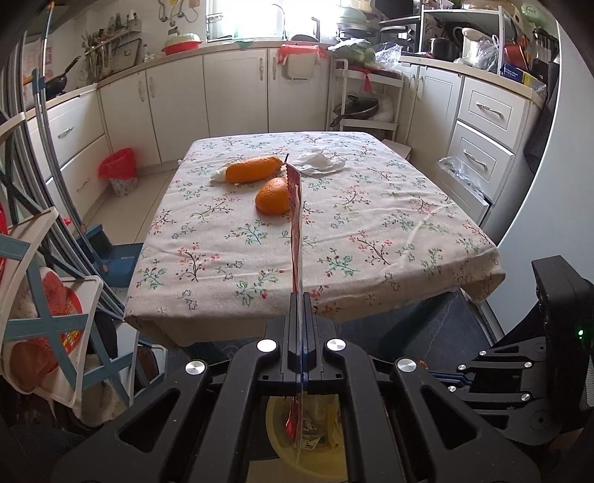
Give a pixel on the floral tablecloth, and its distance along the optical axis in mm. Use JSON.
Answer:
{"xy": [408, 230], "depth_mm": 278}

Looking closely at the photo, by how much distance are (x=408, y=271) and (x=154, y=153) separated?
155.5cm

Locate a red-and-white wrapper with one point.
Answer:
[296, 223]

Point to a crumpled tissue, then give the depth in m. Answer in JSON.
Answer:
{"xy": [319, 162], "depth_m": 0.405}

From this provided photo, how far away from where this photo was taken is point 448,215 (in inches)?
12.01

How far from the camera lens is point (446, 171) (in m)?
0.790

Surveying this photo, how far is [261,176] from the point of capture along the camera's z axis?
1.186 ft

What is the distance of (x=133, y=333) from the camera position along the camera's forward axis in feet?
1.280

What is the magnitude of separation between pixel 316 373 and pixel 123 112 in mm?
1628

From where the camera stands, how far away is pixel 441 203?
0.333 meters

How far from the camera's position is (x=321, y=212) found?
0.304 metres

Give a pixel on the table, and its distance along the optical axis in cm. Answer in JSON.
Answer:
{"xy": [390, 230], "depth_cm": 27.7}

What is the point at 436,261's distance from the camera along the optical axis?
0.235m

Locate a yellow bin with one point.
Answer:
(277, 442)

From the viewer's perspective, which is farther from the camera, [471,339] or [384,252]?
[471,339]

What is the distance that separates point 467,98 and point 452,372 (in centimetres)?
100.4

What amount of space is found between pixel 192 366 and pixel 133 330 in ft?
1.628

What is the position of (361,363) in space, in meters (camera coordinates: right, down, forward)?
(0.022, 0.041, 0.068)

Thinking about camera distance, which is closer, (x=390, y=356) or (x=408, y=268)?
(x=408, y=268)

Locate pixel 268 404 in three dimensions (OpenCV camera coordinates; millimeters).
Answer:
(-38, 230, 265)

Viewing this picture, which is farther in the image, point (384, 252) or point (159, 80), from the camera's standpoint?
point (159, 80)

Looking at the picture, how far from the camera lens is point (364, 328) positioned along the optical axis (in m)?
0.611
